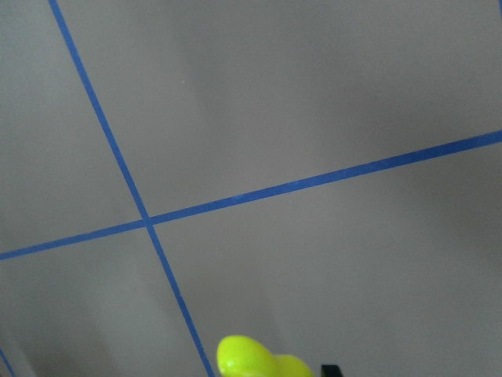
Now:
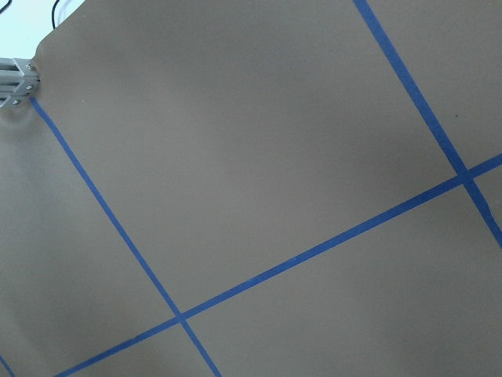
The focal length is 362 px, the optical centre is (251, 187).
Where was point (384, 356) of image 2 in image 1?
[364, 306]
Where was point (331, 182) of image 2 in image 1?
[367, 100]
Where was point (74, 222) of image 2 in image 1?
[40, 83]
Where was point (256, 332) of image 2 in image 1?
[230, 254]
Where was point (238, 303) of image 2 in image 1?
[218, 219]
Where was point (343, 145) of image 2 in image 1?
[397, 57]
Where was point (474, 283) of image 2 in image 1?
[489, 250]
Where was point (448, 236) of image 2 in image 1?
[480, 193]
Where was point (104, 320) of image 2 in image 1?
[57, 206]
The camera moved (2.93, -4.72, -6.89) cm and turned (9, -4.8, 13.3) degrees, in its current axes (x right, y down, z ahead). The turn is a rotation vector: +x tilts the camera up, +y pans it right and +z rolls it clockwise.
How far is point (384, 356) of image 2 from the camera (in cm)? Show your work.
Same point in image 1: (364, 306)
Lens distortion: small
With the camera's turn undone = (364, 306) rotated by (-9, 4.8, -13.3) degrees = (441, 341)
Parallax in x = 441 − 384 = 57 px
Pixels from centre = 441 − 251 = 190 px
Depth = (focal length × move right − pixels from centre × move ahead) ÷ parallax = (362 × 2.93 − 190 × (-6.89)) ÷ 57 = (1060.66 − (-1309.1)) ÷ 57 = 2369.76 ÷ 57 = 41.6 cm
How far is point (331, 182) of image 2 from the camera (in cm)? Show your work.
Same point in image 1: (367, 100)
Lens distortion: small
With the camera's turn undone = (367, 100) rotated by (-9, 4.8, -13.3) degrees = (380, 129)
Parallax in y = 129 − 182 = -53 px
Pixels from centre = 129 − 187 = -58 px
Depth = (focal length × move down − pixels from centre × move ahead) ÷ parallax = (362 × (-4.72) − (-58) × (-6.89)) ÷ (-53) = (-1708.64 − 399.62) ÷ (-53) = -2108.26 ÷ (-53) = 39.8 cm
